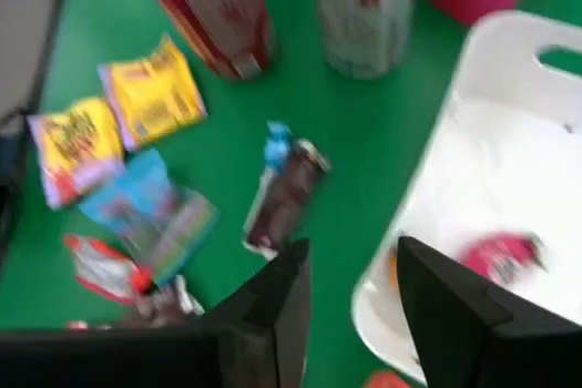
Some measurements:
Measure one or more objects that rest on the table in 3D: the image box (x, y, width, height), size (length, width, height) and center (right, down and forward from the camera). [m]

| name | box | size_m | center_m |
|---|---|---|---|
| blue plastic packet | [80, 150, 138, 135] | [0.086, 0.069, 0.022] | [-0.103, 0.016, 0.284] |
| yellow snack packet | [28, 98, 96, 110] | [0.081, 0.077, 0.019] | [-0.177, -0.037, 0.314] |
| yellow snack packet | [99, 35, 107, 116] | [0.082, 0.073, 0.016] | [-0.117, -0.086, 0.314] |

